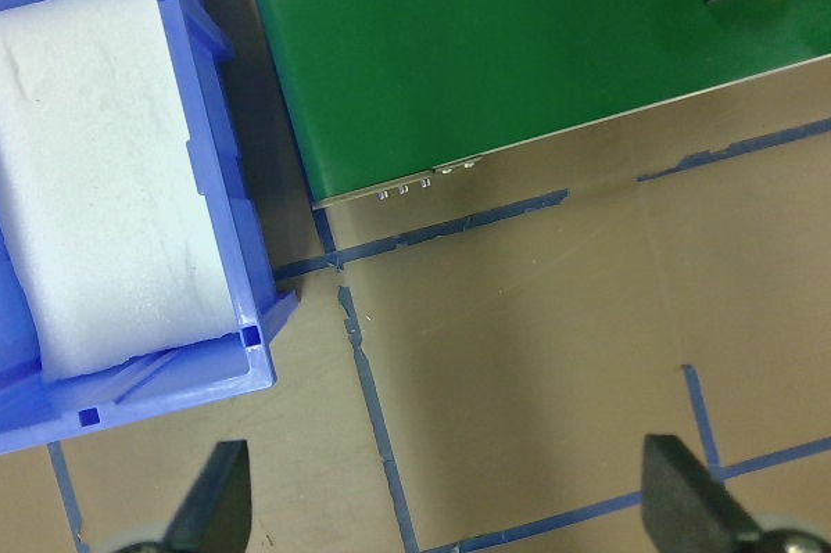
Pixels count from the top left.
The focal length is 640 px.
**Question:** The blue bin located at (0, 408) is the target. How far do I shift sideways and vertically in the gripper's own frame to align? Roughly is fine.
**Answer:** Shift 26 cm to the left and 8 cm down.

